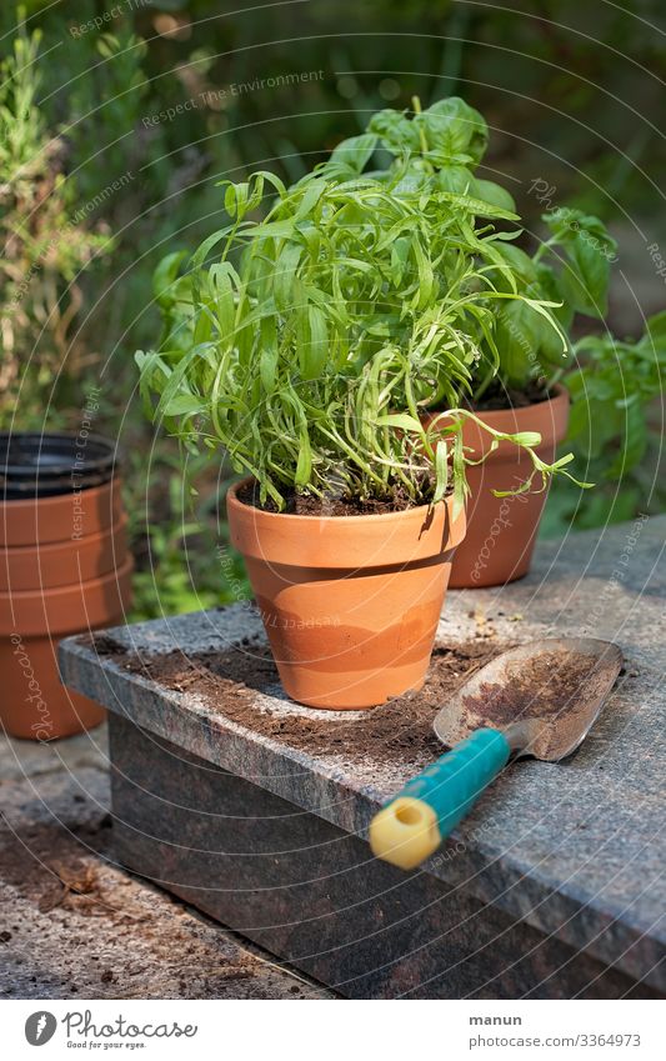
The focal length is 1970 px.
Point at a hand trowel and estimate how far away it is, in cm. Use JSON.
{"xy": [495, 735], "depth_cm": 111.2}
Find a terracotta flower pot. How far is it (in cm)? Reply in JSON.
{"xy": [347, 596], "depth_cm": 120.4}
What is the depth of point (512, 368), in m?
1.40
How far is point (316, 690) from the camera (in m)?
1.24
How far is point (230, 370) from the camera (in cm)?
120.5
